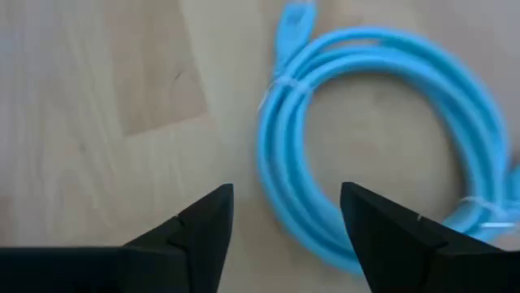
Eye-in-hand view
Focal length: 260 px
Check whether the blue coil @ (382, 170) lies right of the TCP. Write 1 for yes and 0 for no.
1
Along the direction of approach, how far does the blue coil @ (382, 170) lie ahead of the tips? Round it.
~3cm.
